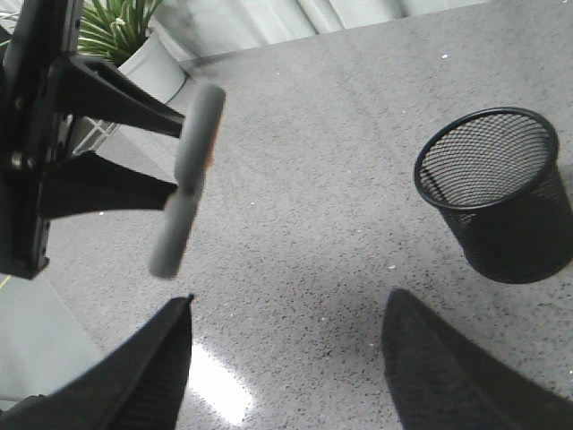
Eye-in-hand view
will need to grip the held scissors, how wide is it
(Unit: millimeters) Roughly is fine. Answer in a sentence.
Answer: The estimated width of the held scissors is 11 mm.
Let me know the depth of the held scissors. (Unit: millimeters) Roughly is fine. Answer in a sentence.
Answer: The held scissors lie at roughly 162 mm from the camera.
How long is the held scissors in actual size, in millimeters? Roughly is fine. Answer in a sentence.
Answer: Measured end to end, the held scissors are approximately 75 mm.
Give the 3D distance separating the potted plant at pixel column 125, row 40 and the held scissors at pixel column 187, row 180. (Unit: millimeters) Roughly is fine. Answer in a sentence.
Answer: From the potted plant to the held scissors it is 944 mm.
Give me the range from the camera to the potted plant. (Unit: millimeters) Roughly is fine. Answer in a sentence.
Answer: The depth of the potted plant is 975 mm.
